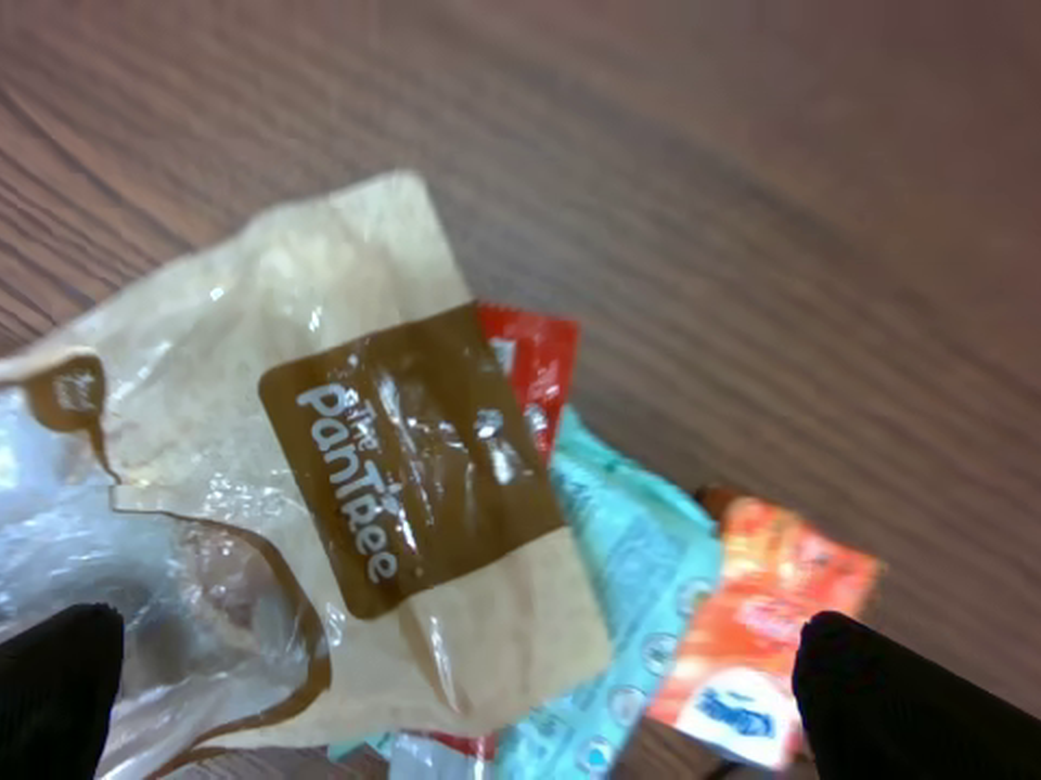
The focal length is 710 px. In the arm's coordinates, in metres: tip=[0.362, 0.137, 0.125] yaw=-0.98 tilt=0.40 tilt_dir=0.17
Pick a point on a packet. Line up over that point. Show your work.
Packet: at (794, 575)
Spot straight below the gripper: (404, 496)
Error right in the picture ≈ 0.121 m
Error up in the picture ≈ -0.030 m
Picture right, in the arm's axes = (cos(yaw), sin(yaw)) = (cos(-0.98), sin(-0.98)) = (0.557, -0.830)
Picture up, in the arm's axes = (-sin(yaw), cos(yaw)) = (0.830, 0.557)
Move = error right × picture right + error up × picture up = 0.121 × (0.557, -0.830) + (-0.030) × (0.830, 0.557) = (0.042, -0.117) m
Target = tip + move = (0.362, 0.137) + (0.042, -0.117) = (0.404, 0.020) m
Length of the move = √(0.042² + (-0.117)²) = 0.124 m
Lined up to begin with (within 0.02 m)? 0.124 ≥ 0.02, so no
